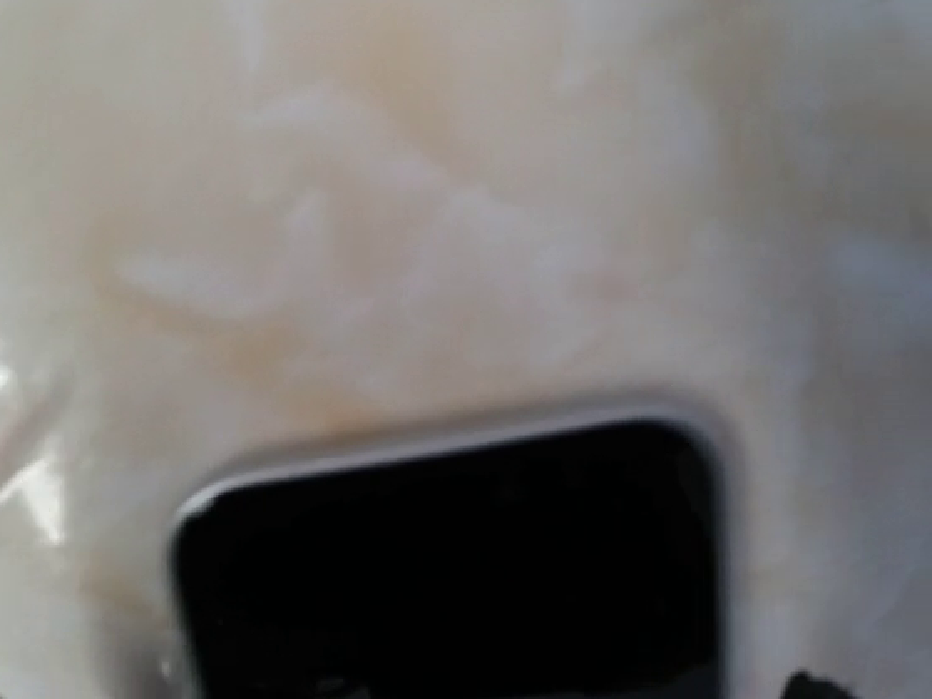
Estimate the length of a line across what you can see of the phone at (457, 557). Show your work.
Actual size ~ 6.9 cm
Endpoints: (173, 557), (720, 557)
Size in pixels = 720 - 173 = 547 px
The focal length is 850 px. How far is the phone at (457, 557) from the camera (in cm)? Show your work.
Depth = focal length * actual size / size in pixels = 850 * 6.9 / 547 = 10.7 cm
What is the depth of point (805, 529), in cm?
11.6
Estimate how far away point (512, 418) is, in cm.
11.1
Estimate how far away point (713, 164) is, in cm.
10.8
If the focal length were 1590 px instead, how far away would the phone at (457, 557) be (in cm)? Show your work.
Depth = focal length * actual size / size in pixels = 1590 * 6.9 / 547 = 20.1 cm
